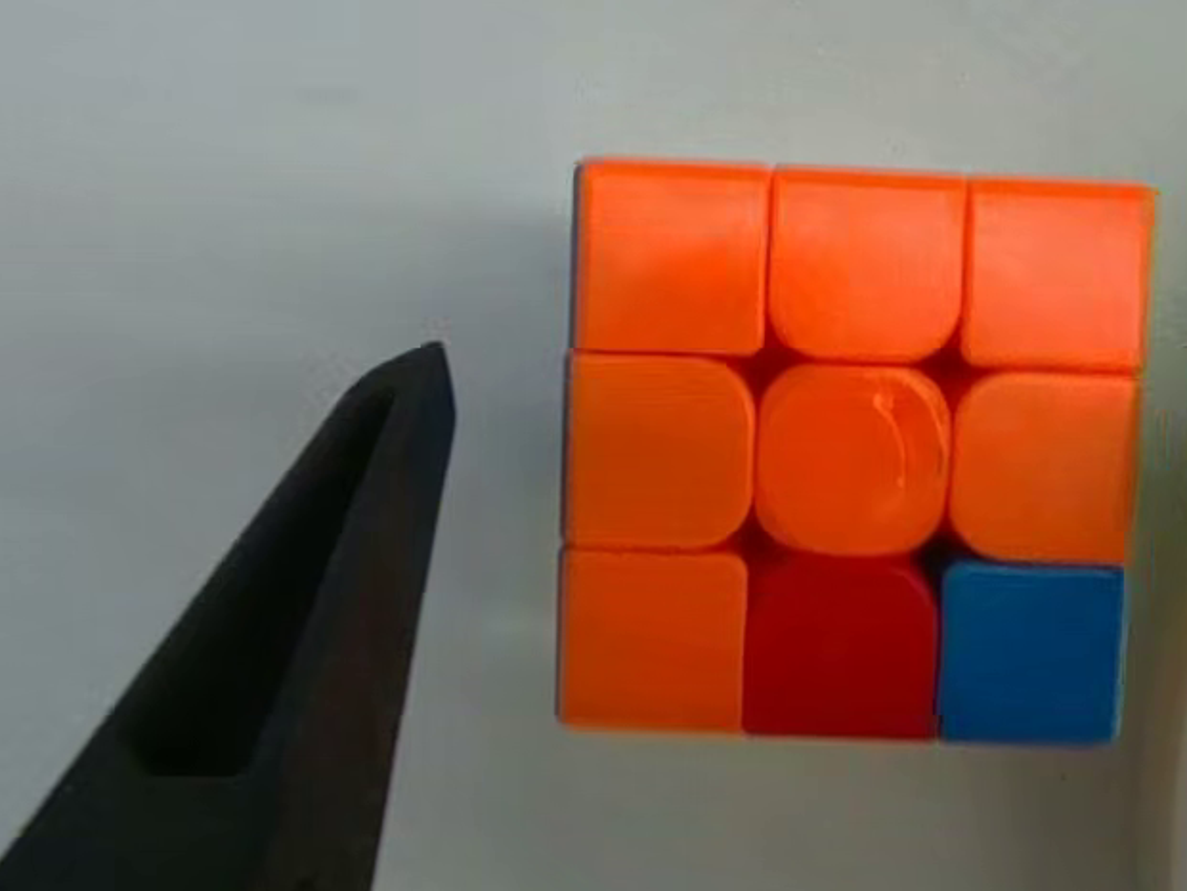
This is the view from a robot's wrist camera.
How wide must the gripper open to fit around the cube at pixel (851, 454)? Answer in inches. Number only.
2.2

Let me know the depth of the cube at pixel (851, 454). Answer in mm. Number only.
121

